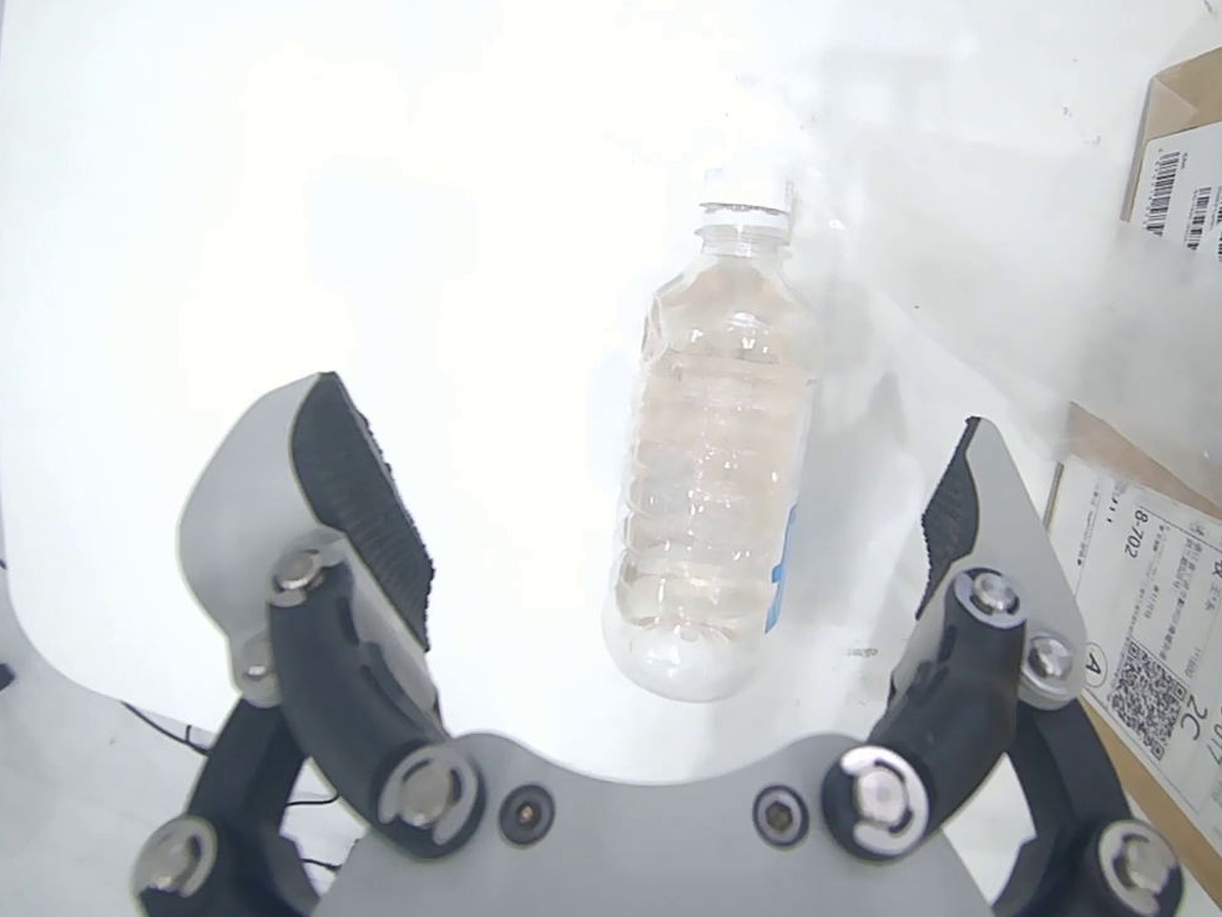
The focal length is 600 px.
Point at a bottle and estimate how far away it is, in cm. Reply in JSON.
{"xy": [728, 336], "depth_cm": 18.0}
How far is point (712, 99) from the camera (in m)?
0.220
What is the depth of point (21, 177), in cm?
24.3
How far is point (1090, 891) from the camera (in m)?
0.062
